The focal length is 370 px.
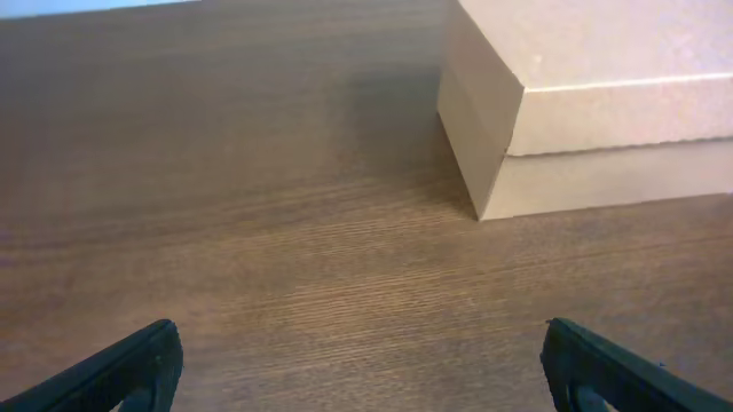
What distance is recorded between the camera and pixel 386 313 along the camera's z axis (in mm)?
223

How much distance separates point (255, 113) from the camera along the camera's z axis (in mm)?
349

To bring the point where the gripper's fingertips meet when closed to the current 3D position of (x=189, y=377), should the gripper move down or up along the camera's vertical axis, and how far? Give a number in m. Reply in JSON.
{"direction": "down", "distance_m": 0.060}

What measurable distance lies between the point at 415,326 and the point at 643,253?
0.528 feet

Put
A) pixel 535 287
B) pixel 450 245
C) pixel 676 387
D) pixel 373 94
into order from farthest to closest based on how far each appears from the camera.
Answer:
pixel 373 94, pixel 450 245, pixel 535 287, pixel 676 387

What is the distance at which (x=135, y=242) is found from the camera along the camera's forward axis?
0.855ft

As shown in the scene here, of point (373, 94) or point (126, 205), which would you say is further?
point (373, 94)

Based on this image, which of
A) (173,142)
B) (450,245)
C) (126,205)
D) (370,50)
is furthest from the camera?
(370,50)

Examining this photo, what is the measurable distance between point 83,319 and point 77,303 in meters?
0.014

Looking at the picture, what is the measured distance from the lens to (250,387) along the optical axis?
0.199 meters

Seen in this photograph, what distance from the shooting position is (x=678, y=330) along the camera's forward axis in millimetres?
211

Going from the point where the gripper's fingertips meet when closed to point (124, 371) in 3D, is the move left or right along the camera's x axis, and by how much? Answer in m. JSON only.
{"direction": "left", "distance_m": 0.047}

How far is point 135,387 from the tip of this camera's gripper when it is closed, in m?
0.051

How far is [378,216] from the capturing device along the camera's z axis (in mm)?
268

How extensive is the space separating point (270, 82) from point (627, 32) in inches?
11.94

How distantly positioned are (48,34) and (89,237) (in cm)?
37.3

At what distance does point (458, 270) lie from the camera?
0.240 meters

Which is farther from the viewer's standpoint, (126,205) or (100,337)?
(126,205)

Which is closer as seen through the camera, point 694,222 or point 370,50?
point 694,222

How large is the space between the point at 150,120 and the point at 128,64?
0.121m

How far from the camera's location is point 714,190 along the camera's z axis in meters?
0.269

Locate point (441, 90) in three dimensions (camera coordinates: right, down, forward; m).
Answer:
(0.064, -0.101, 0.323)

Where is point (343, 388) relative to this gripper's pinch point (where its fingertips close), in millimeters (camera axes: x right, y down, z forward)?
(-12, 63, 102)

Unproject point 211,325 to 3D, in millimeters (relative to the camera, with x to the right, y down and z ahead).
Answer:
(-93, 71, 221)

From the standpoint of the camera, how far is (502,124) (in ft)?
0.677

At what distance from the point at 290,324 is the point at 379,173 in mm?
135

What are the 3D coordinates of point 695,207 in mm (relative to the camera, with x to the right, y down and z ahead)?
(236, 0, 265)
